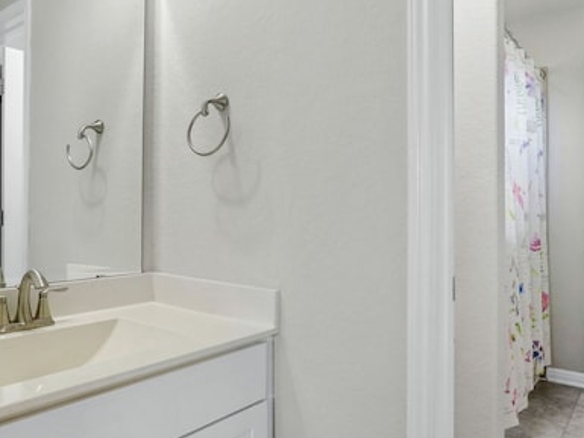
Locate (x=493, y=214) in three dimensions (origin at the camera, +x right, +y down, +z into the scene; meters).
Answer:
(0.74, -0.02, 1.77)

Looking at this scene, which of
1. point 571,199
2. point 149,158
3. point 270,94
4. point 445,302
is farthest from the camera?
point 571,199

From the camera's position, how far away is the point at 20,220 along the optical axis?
1377mm

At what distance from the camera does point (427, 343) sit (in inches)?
42.5

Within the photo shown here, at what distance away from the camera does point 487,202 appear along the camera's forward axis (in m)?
1.78

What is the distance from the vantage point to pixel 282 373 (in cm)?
130

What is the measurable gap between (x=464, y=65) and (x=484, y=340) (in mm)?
1034

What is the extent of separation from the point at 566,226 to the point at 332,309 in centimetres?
255

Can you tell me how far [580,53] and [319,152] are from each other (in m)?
2.66

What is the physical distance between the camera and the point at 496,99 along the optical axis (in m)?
1.78

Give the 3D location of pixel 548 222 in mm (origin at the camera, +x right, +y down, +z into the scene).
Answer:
(1688, 20, 3181)

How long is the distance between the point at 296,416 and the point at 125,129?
102 centimetres

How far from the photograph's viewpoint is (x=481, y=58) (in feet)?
5.90

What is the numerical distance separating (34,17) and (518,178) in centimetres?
218

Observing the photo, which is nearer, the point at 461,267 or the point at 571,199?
the point at 461,267

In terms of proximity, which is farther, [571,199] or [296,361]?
[571,199]

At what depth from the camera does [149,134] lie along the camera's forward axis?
5.39 feet

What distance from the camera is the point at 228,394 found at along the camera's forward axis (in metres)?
1.17

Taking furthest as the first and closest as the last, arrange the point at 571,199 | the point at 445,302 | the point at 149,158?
the point at 571,199 → the point at 149,158 → the point at 445,302

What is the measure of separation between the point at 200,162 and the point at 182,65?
1.06 feet

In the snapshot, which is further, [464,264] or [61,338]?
[464,264]

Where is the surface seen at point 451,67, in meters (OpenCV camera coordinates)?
(0.37, -0.35, 1.14)

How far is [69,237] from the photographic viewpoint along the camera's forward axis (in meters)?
1.48
